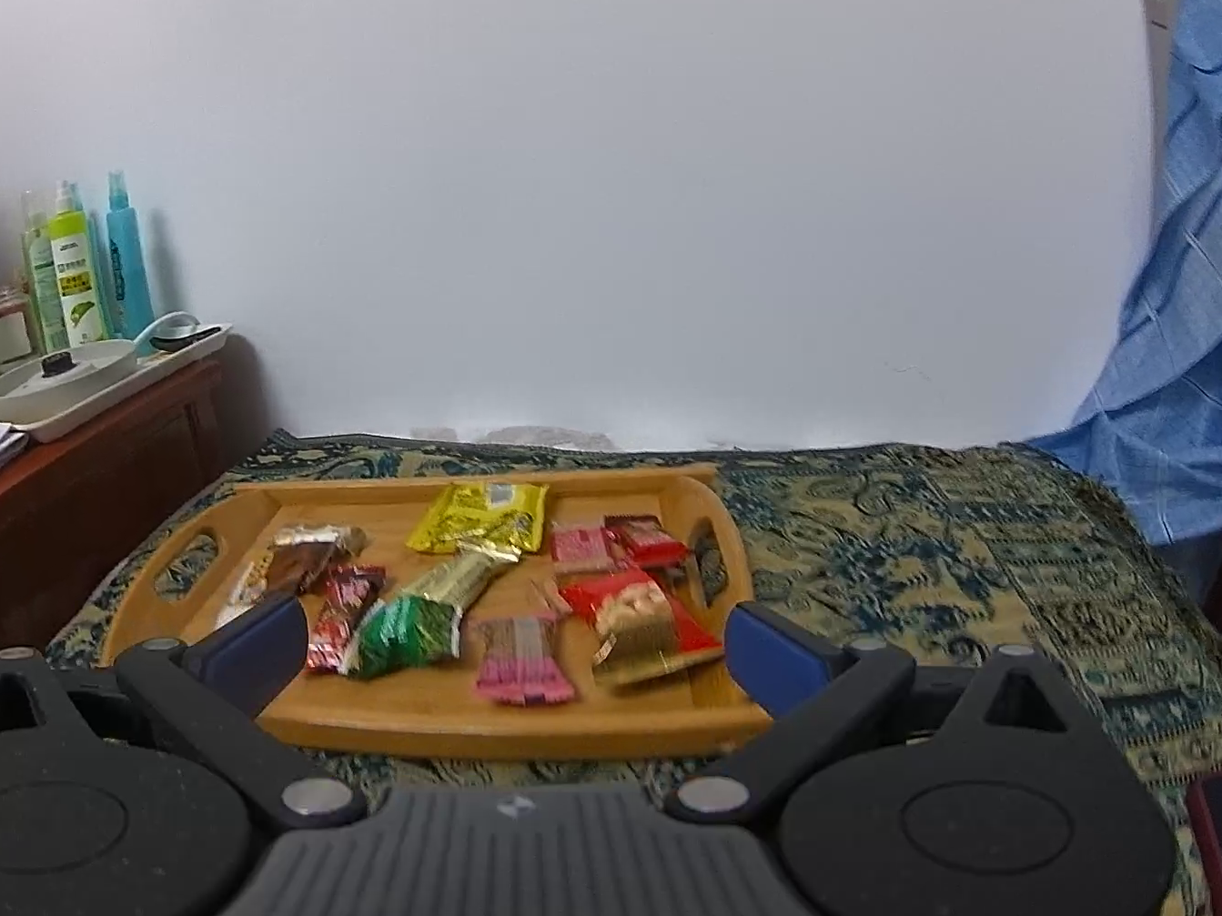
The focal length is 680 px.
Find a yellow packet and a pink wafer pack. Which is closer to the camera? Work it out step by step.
Yellow packet: at (483, 518), depth ≈ 44.5 cm
Pink wafer pack: at (522, 659), depth ≈ 30.1 cm
Compare the depths: 30.1 < 44.5
Answer: pink wafer pack
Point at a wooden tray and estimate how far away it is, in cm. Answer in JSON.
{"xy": [499, 728], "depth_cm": 26.8}
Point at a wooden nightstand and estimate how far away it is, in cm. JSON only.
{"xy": [54, 487], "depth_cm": 43.5}
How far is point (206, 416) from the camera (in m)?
0.648
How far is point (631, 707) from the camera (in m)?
0.291
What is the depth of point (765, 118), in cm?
53.1
